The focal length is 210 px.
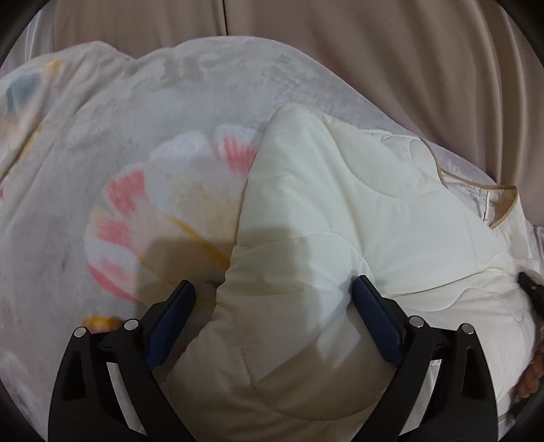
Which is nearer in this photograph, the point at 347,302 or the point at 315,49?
the point at 347,302

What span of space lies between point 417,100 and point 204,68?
27.6cm

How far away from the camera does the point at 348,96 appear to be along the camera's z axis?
0.21m

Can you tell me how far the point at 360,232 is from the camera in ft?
0.41

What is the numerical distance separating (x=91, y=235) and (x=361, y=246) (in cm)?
19.1

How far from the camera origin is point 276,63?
0.656ft

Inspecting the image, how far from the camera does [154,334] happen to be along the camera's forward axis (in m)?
0.06

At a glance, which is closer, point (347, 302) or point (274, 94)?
point (347, 302)

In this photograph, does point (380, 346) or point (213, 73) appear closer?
point (380, 346)

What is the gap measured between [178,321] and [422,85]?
13.57 inches

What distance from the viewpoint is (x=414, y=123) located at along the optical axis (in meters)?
0.23

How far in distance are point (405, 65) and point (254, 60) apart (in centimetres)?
19.1

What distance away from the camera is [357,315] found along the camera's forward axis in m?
0.10

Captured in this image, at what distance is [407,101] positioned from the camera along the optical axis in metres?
0.21

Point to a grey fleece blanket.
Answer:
(136, 136)

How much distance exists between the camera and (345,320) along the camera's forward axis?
3.80 inches

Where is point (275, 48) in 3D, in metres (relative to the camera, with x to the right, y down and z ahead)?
(0.005, -0.222, 0.202)

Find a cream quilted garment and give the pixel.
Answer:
(340, 210)

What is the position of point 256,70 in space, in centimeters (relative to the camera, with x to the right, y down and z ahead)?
(-1.8, -17.3, 19.5)
